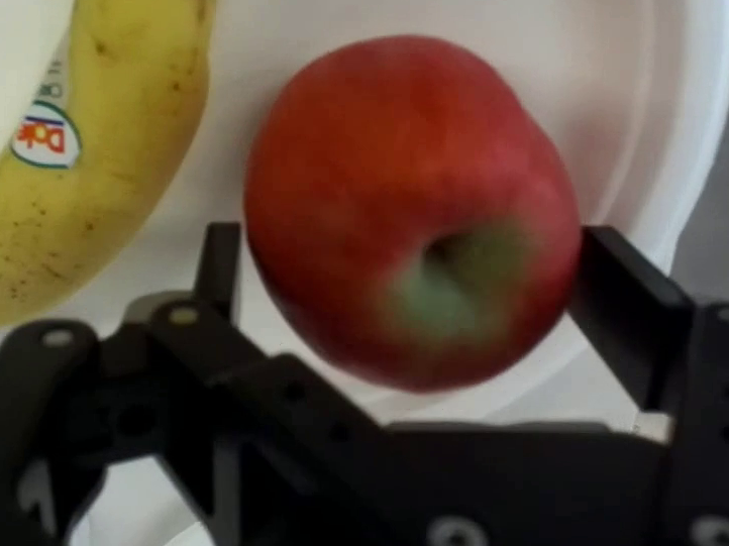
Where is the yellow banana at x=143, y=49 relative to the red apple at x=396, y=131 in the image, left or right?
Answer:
Left
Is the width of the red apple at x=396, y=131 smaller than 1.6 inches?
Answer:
No
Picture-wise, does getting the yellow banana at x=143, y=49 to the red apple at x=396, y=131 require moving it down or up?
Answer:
Down
